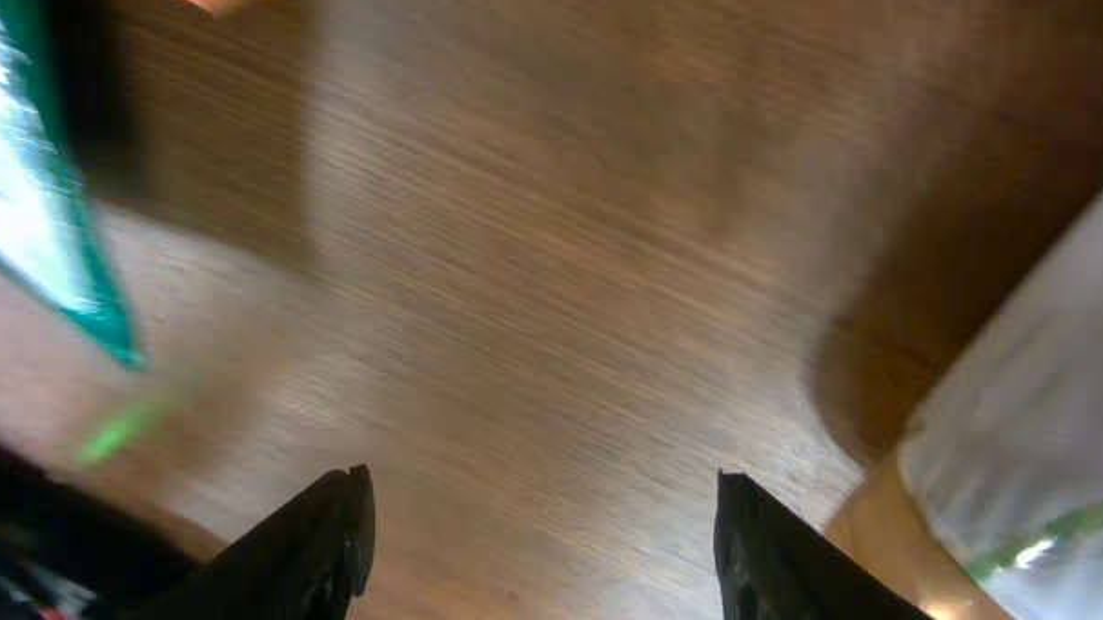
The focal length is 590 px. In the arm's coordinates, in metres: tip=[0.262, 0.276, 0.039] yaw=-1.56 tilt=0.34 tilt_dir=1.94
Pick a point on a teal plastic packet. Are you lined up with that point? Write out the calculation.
Teal plastic packet: at (20, 220)
Spot straight below the gripper: (595, 340)
Gap right in the image ≈ -0.120 m
Gap up in the image ≈ 0.026 m
Image right, in the arm's axes = (cos(yaw), sin(yaw)) = (cos(-1.56), sin(-1.56)) = (0.011, -1.000)
Image up, in the arm's axes = (-sin(yaw), cos(yaw)) = (1.000, 0.011)
Move = gap right × image right + gap up × image up = -0.120 × (0.011, -1.000) + 0.026 × (1.000, 0.011) = (0.025, 0.120) m
Goal = tip + move = (0.262, 0.276) + (0.025, 0.120) = (0.287, 0.396) m
Distance to move = √(0.025² + 0.120²) = 0.123 m
Lined up (within 0.02 m)? 0.123 ≥ 0.02, so no
